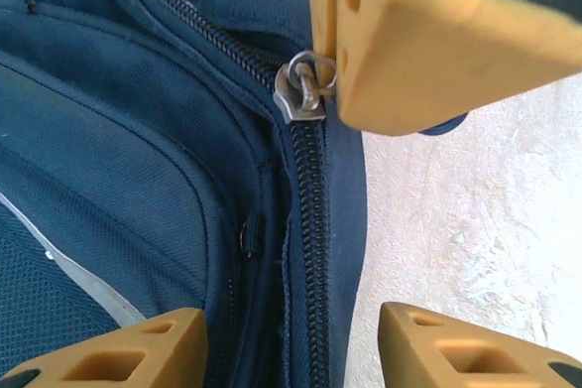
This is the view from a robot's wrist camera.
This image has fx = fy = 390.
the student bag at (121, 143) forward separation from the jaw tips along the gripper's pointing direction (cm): 4.0
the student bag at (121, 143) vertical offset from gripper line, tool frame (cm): up by 3.1
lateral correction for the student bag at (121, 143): left
